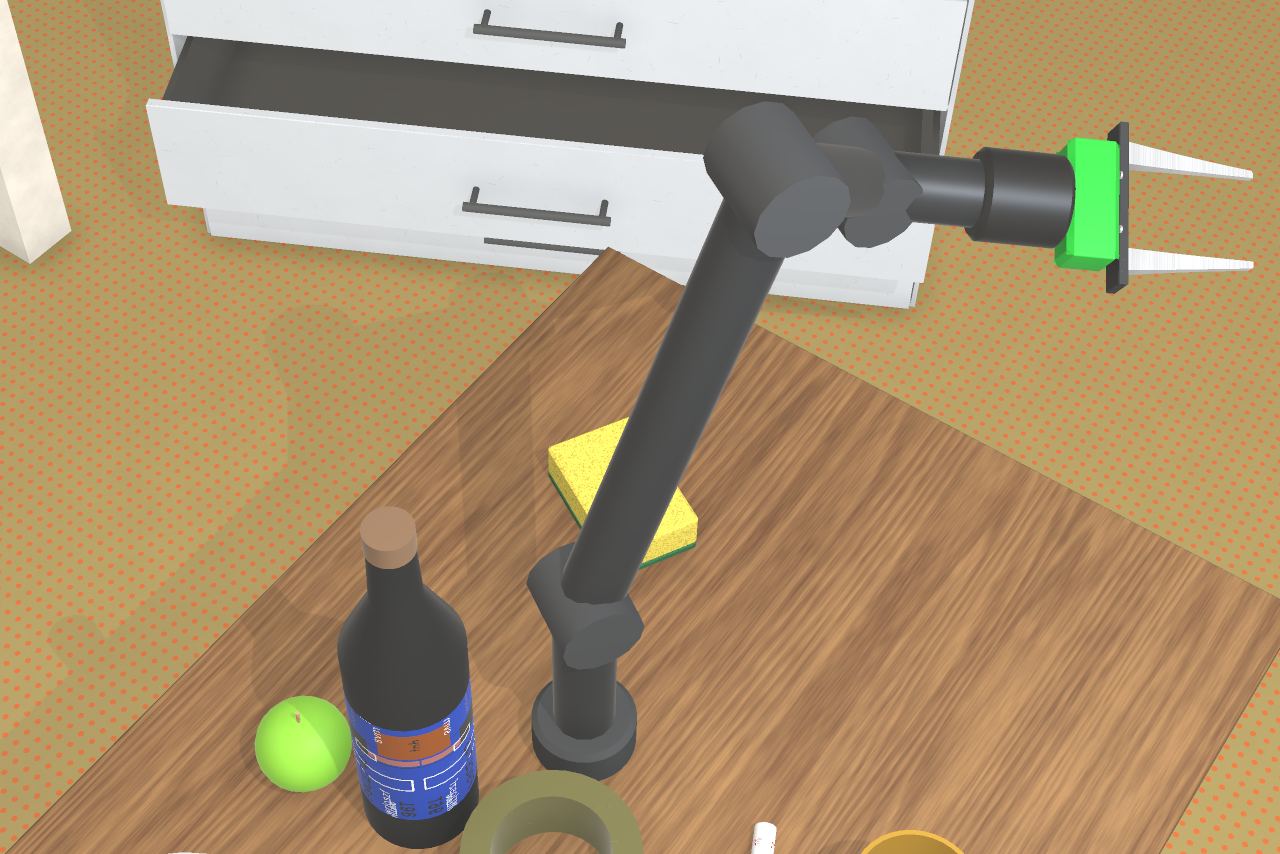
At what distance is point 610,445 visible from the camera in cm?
146.3

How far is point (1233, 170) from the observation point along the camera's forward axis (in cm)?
122.5

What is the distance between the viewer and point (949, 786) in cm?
133.3

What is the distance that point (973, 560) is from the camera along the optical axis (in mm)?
1449

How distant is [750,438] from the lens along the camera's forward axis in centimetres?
151.5

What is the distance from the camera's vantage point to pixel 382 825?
128.4cm

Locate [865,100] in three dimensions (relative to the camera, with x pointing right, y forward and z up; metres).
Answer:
(0.253, 2.243, 0.366)

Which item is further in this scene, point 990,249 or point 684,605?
point 990,249

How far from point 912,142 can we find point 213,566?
38.45 inches

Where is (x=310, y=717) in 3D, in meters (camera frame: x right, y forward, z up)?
(-0.212, 1.288, -0.187)

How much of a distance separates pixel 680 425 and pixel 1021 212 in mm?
254

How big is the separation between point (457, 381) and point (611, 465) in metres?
1.298

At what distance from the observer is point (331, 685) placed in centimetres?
137.0

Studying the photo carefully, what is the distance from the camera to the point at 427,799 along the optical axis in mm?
1245

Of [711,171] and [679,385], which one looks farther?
[679,385]

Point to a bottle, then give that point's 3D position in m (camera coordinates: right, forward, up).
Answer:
[408, 694], at (-0.133, 1.149, -0.154)

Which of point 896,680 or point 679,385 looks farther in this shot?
point 896,680

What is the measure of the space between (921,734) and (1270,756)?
909mm
